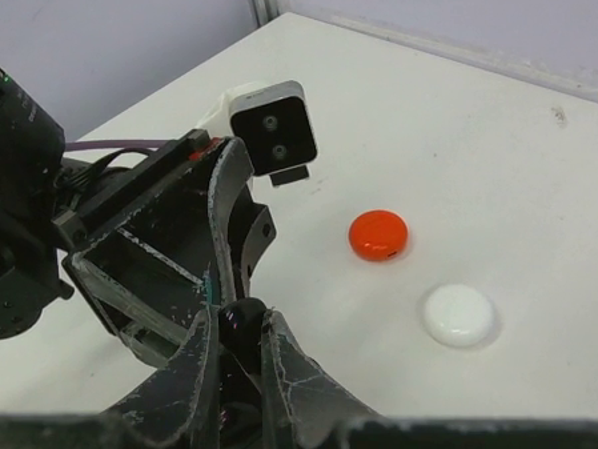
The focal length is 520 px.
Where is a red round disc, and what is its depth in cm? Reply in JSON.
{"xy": [377, 235], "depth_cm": 43.3}
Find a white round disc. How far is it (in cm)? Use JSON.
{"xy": [460, 315], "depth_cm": 36.6}
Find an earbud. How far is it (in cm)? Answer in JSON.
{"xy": [244, 324], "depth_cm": 13.9}
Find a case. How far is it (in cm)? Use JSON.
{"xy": [248, 440], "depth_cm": 15.9}
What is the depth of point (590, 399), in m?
0.33
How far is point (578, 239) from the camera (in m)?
0.40
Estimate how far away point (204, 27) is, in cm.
77.6
